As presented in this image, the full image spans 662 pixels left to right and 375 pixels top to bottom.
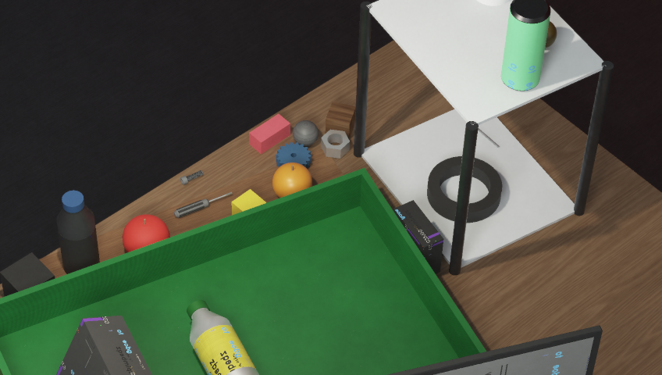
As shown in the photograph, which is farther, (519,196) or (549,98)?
(549,98)

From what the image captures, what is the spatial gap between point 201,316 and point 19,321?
0.26 meters

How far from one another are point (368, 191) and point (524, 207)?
244 millimetres

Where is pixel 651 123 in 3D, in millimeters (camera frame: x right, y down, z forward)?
(654, -130, 3678)

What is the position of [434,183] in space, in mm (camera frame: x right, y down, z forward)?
(154, -6, 2689)

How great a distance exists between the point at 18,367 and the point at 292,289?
402mm

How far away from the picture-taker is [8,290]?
253.6cm

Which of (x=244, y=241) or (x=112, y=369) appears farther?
(x=244, y=241)

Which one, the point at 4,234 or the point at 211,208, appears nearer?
the point at 211,208

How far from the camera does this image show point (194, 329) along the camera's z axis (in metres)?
2.47

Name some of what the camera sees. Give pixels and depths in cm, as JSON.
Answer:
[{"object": "bottle", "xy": [76, 233], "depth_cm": 251.4}, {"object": "can", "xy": [525, 44], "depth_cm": 235.4}]

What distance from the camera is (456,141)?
2776 millimetres

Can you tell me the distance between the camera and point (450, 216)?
8.751 feet

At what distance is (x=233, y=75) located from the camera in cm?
374.1

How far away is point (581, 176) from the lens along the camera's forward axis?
8.626ft

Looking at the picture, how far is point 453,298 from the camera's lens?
2.59 metres

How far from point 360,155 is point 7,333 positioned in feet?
1.98

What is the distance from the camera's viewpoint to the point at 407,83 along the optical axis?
9.389 ft
